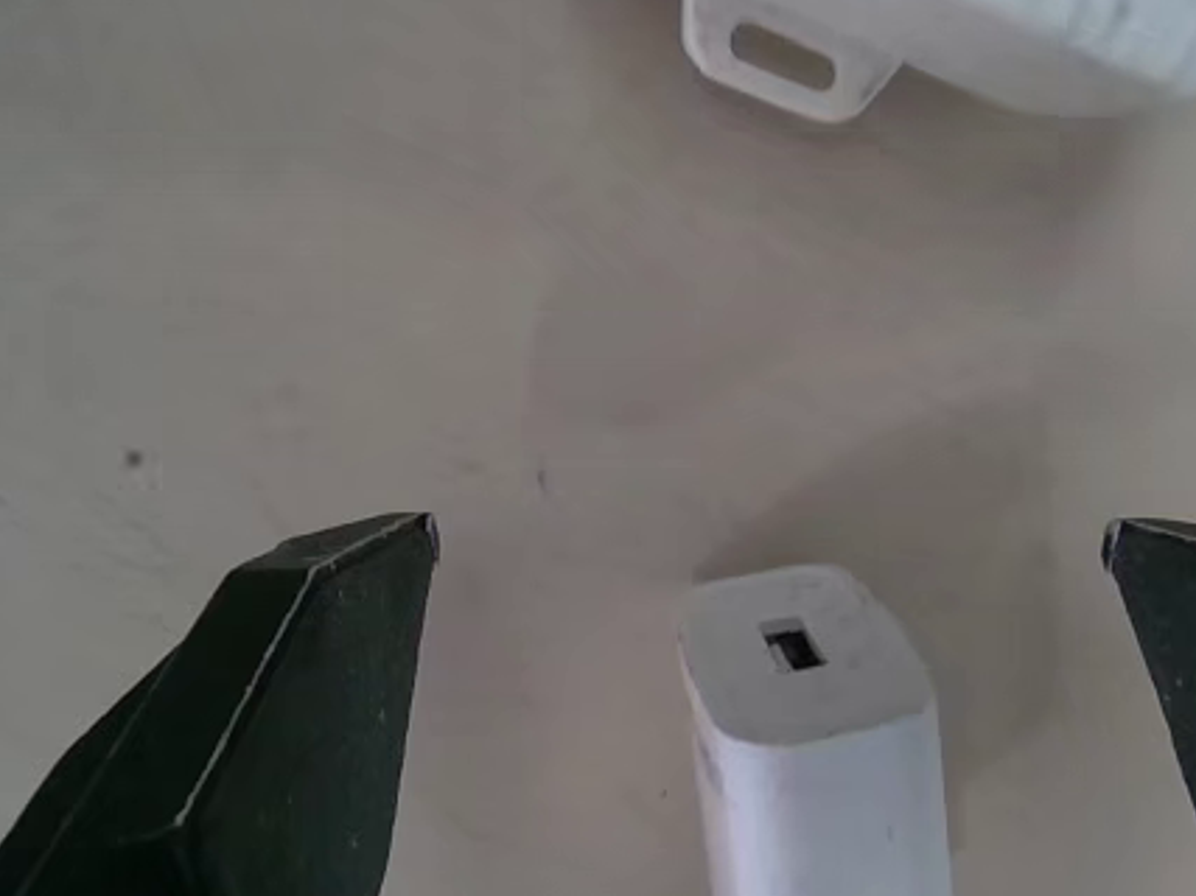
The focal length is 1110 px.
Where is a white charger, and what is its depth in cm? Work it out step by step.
Location: (808, 684)
Endpoints: (707, 842), (946, 813)
Span in the image = sqrt((946 - 707)^2 + (842 - 813)^2) = 241 px
True span: about 2.3 cm
Depth = focal length * true span / span in the image = 1110 * 2.3 / 241 = 10.6 cm
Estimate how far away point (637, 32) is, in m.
0.113
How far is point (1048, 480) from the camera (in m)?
0.137
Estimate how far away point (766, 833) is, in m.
0.103
